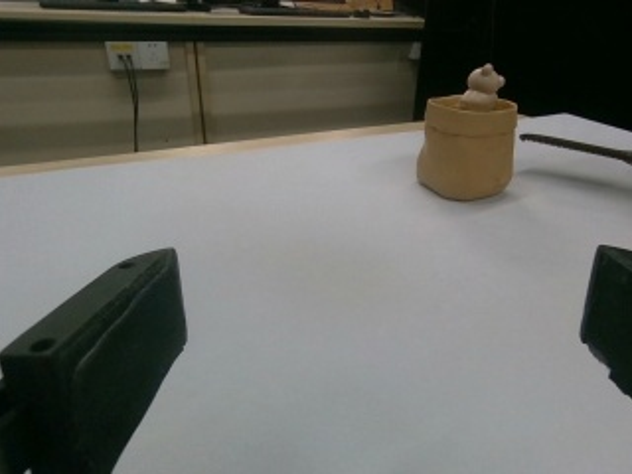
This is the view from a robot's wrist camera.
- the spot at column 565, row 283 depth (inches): 10
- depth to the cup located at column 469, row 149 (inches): 13
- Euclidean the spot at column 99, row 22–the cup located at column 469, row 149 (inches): 50
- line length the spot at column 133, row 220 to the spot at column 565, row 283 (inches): 12
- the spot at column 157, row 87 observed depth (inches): 55
